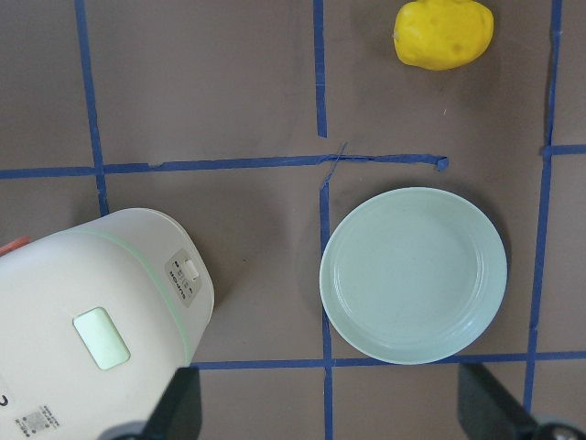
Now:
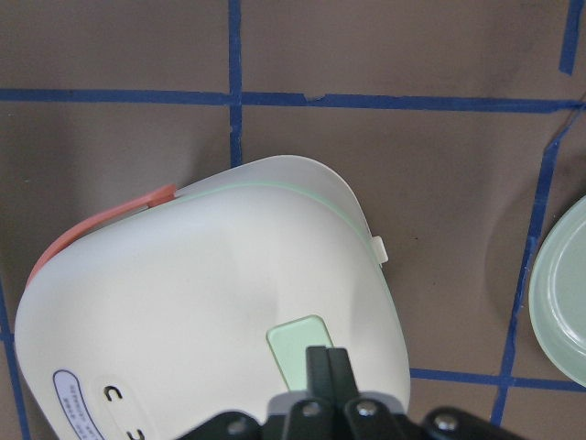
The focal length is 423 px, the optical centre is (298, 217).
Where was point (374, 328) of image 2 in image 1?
[142, 312]
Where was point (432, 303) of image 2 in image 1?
[264, 308]
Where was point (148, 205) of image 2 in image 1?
[10, 250]
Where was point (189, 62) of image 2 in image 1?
[62, 147]
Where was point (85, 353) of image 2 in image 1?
out of view
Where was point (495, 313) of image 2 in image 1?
[311, 311]
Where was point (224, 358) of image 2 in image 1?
[49, 340]
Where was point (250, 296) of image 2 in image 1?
[59, 299]
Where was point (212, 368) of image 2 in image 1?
[42, 347]
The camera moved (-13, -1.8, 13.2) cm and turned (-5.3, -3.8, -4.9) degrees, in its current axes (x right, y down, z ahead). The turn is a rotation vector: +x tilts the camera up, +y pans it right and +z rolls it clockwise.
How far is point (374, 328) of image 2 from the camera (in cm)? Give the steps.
Match in image 1: (142, 312)
Lens distortion: small
With the camera's turn undone = (142, 312) rotated by (5.3, 3.8, 4.9) degrees = (170, 258)
Shift in x = 170 - 374 = -204 px
Pixels from centre = 170 - 298 = -128 px
Depth = (focal length · move right - pixels from centre · move ahead) / shift = (423 · (-13) - (-128) · 13.2) / (-204) = (-5499 - (-1689.6)) / (-204) = -3809.4 / (-204) = 18.7 cm
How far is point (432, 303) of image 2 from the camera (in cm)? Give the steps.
Match in image 1: (264, 308)
Lens distortion: small
With the camera's turn undone = (264, 308) rotated by (5.3, 3.8, 4.9) degrees = (287, 266)
Shift in x = 287 - 432 = -145 px
Pixels from centre = 287 - 298 = -11 px
Depth = (focal length · move right - pixels from centre · move ahead) / shift = (423 · (-13) - (-11) · 13.2) / (-145) = (-5499 - (-145.2)) / (-145) = -5353.8 / (-145) = 36.9 cm
